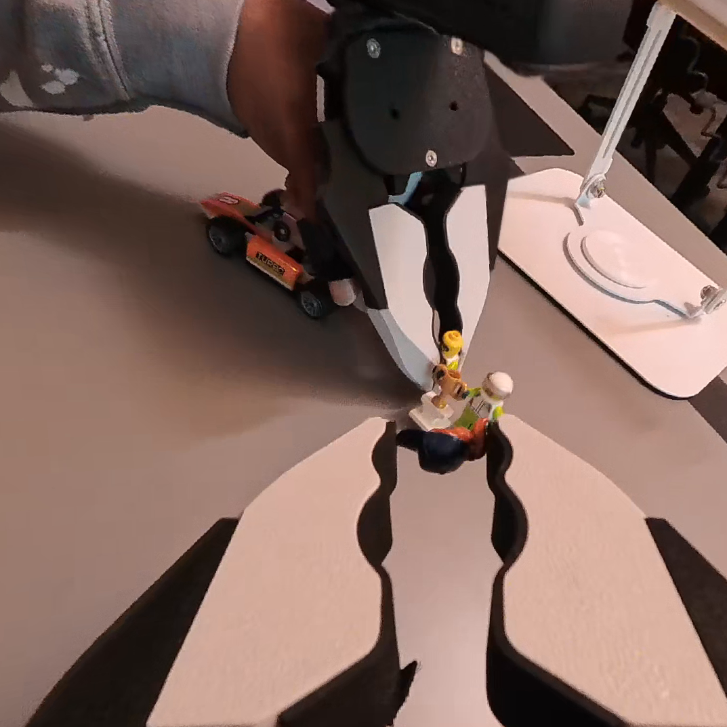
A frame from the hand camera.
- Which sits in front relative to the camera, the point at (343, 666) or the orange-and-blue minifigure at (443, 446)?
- the point at (343, 666)
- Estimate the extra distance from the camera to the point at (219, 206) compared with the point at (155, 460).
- 101mm
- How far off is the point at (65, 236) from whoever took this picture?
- 324mm
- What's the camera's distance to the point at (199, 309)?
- 307mm
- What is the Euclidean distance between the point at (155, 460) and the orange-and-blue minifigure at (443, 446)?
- 151mm
